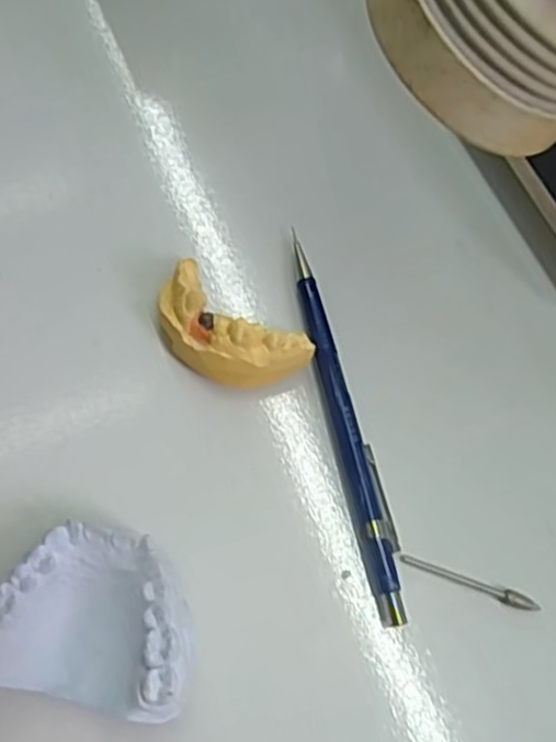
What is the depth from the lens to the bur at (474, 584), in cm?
24.3
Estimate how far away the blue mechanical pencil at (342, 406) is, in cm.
25.6
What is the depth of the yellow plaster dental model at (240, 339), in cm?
25.6
